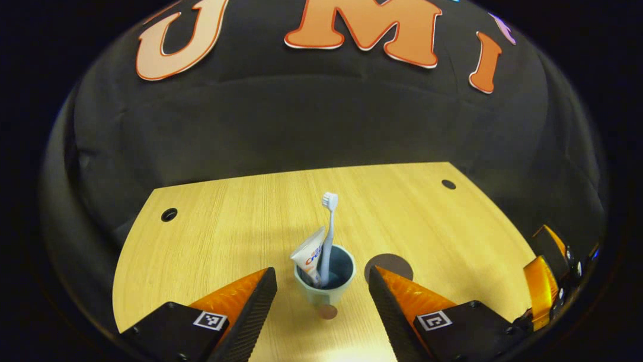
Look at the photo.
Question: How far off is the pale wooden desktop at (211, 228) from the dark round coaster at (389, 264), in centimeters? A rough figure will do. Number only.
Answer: 41

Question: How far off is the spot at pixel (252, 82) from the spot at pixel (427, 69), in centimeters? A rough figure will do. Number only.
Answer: 45

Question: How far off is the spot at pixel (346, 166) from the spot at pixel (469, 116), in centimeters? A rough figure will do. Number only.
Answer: 52

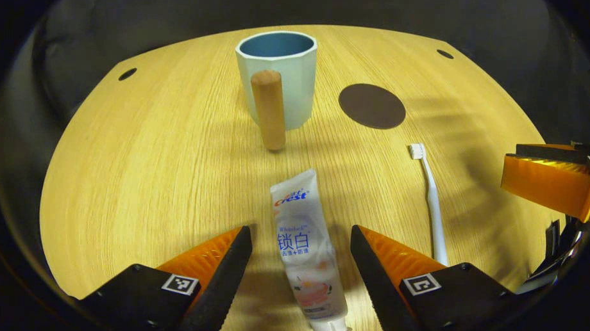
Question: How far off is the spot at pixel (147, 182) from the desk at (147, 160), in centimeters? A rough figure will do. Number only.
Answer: 4

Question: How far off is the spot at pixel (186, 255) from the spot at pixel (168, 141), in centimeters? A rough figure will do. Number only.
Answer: 19

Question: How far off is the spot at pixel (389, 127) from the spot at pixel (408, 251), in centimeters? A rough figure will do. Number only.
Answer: 17

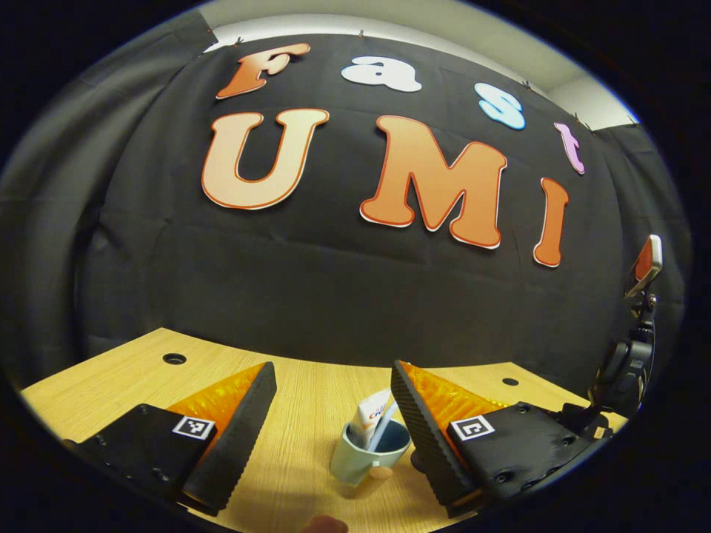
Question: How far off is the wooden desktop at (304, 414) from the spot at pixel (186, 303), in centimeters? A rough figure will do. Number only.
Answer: 46

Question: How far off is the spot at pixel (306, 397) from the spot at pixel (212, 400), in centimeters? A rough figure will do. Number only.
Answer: 40

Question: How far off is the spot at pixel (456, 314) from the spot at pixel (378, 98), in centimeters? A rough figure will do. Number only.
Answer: 72

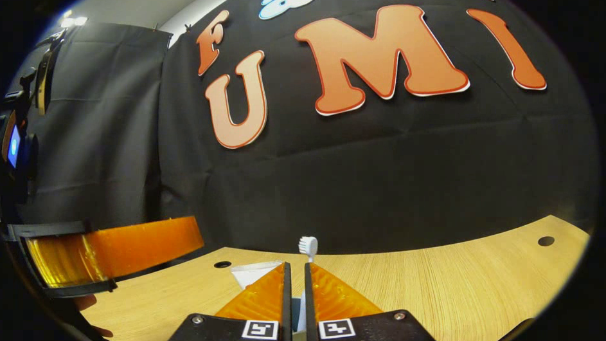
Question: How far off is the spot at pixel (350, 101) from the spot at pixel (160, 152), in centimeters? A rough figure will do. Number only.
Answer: 78

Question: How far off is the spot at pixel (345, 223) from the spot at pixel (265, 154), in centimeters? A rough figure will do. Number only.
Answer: 30

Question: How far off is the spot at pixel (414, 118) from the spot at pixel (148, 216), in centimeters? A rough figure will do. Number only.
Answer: 94

